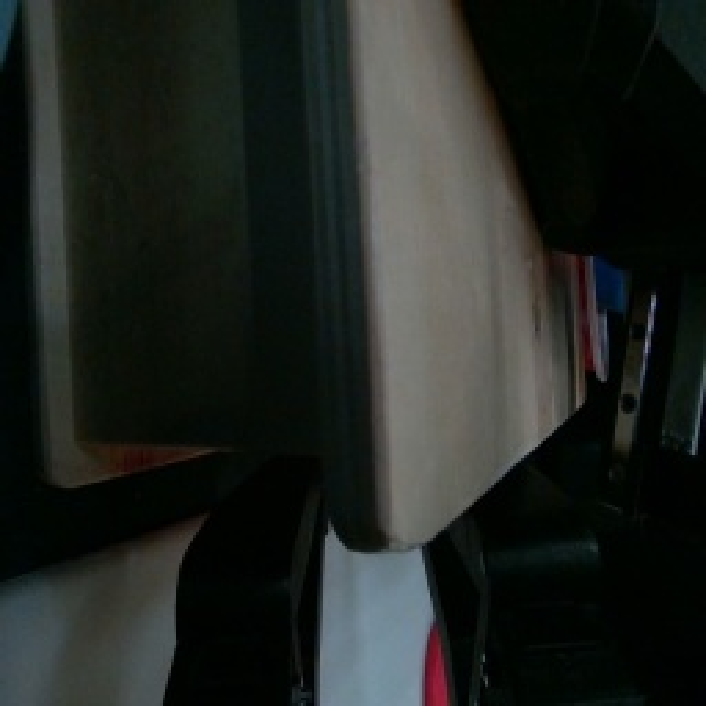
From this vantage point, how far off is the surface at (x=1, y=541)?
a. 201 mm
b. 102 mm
b
